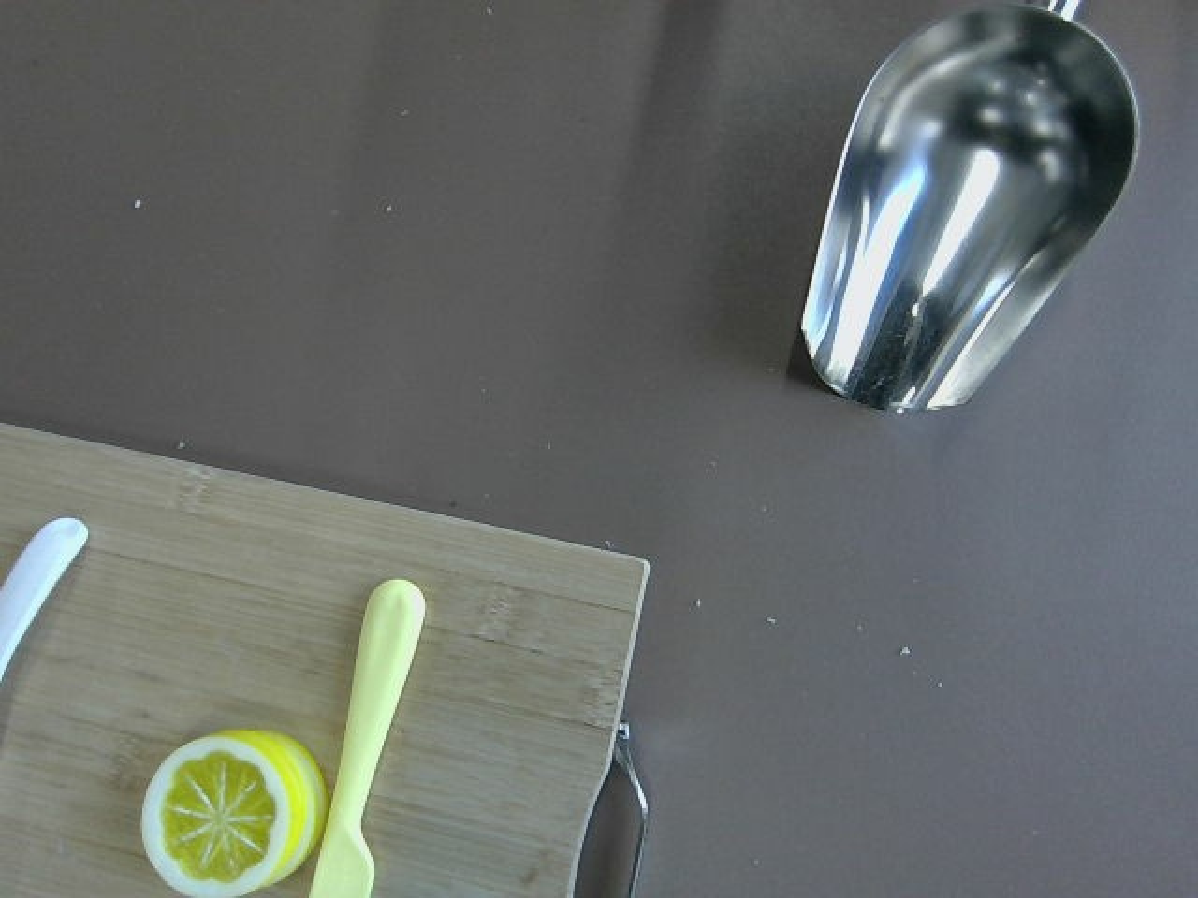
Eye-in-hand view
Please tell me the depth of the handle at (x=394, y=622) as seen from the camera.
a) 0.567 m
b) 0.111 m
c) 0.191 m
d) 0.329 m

d

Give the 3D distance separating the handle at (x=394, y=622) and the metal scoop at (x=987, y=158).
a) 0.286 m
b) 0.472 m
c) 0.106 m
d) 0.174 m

a

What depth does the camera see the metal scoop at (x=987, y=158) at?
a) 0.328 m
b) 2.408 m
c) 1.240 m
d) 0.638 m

a

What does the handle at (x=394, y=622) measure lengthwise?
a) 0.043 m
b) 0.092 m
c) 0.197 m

b

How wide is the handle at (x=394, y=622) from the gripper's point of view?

0.018 m.

